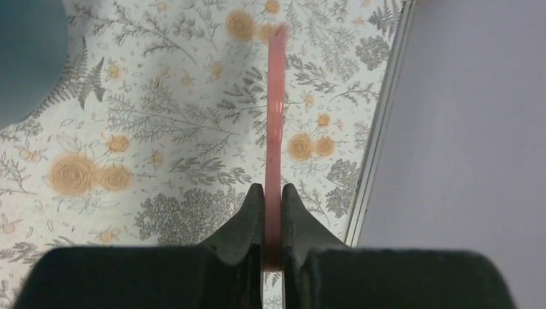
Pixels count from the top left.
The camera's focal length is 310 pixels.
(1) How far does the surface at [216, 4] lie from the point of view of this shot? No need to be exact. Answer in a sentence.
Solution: The distance between the camera and the surface at [216, 4] comes out to 39 cm.
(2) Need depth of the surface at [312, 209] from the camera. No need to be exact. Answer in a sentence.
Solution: From where the picture was taken, the surface at [312, 209] is about 46 cm away.
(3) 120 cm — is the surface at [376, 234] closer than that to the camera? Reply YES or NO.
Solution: YES
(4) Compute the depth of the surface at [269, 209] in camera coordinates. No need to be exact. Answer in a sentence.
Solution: The image puts the surface at [269, 209] at a depth of 11 cm.
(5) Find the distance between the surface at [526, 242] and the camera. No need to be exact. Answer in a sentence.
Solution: From the lens, the surface at [526, 242] is about 33 cm away.
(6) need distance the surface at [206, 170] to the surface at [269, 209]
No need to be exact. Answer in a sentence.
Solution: The estimated distance from the surface at [269, 209] to the surface at [206, 170] is 30 cm.
